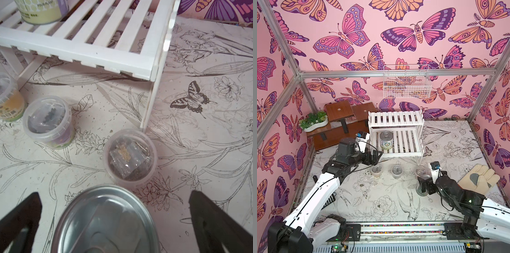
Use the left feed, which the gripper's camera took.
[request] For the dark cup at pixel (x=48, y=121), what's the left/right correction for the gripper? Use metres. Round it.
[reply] 0.10 m to the left
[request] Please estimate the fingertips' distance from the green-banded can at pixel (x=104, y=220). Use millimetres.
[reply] approximately 31 mm
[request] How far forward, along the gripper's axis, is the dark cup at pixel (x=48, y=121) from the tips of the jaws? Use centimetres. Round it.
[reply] approximately 14 cm
